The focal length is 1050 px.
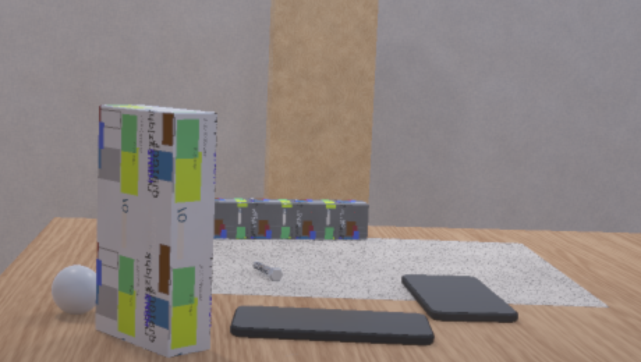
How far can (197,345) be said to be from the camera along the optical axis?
750 millimetres

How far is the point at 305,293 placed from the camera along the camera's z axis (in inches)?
37.77

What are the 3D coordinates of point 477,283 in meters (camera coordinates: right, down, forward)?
(0.148, 0.097, 0.998)

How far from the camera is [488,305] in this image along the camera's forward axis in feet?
2.973

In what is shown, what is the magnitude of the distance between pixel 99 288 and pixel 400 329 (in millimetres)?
232

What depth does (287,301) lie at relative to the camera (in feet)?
3.032

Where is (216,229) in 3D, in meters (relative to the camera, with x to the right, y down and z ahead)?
(-0.121, 0.056, 1.221)

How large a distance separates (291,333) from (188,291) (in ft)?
0.322

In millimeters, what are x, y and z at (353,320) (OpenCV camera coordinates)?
(26, 111, 831)

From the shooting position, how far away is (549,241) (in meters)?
1.315

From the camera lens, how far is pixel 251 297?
934 millimetres

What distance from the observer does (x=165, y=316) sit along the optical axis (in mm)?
732

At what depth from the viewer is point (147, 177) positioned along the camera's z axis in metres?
0.739

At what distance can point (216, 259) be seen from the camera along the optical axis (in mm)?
1099
